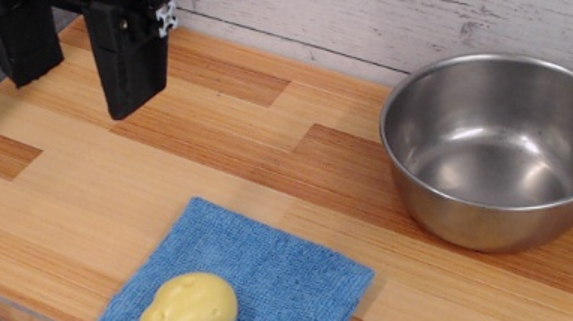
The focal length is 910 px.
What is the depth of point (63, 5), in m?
0.334
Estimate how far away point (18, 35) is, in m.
0.361
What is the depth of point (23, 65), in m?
0.368
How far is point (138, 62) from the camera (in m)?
0.340
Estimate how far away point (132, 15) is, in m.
0.315
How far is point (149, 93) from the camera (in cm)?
35.1
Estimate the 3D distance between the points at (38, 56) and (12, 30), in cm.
1.8
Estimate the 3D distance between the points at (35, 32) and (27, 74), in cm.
1.7
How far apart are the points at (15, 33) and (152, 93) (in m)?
0.061
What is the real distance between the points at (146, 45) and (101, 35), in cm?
2.6
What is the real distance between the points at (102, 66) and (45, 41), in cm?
6.0
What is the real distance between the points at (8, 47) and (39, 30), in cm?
1.7
